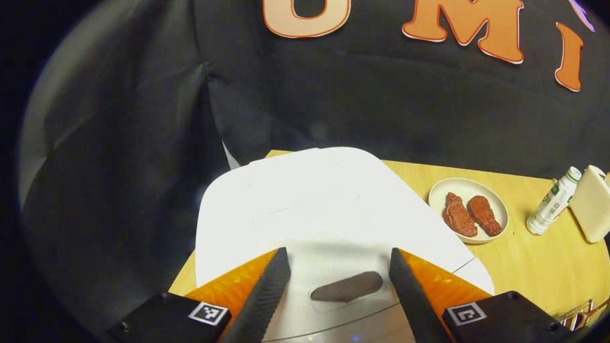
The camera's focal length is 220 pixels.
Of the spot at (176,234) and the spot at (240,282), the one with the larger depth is the spot at (176,234).
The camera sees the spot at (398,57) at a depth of 44 cm.
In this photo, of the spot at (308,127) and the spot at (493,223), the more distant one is the spot at (308,127).
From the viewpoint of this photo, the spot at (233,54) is 65 cm away.
